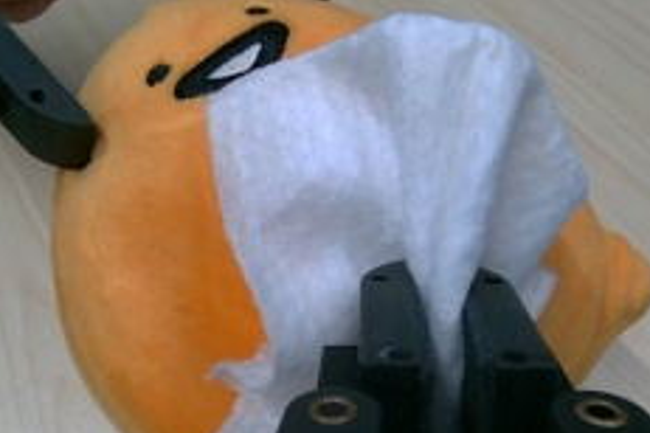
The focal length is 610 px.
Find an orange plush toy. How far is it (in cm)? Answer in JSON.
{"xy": [167, 296], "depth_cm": 11.1}
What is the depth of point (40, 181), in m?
0.240
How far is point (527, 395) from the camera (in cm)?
7.3
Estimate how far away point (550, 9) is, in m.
0.313
